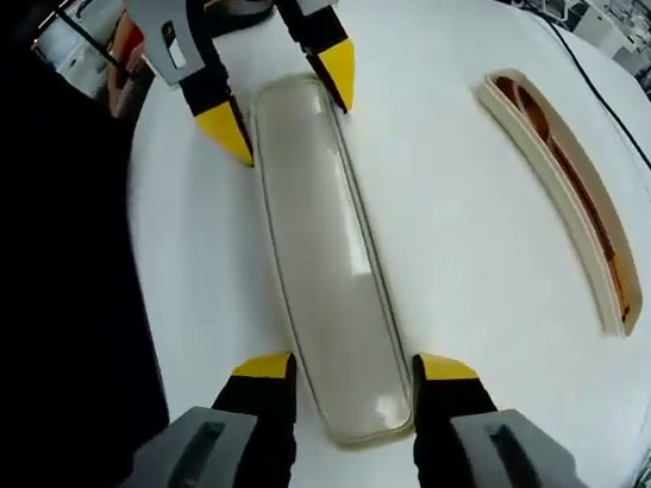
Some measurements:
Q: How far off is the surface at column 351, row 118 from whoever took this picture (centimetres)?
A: Maybe 14.9 cm.
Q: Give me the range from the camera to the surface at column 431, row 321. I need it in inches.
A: Looks like 4.8 in.
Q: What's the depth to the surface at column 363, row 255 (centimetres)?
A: Somewhere near 12.9 cm.
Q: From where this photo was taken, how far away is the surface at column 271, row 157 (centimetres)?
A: It's roughly 14.3 cm from the lens.
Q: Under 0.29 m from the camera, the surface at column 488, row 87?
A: Yes
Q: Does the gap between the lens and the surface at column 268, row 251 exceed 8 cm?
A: Yes
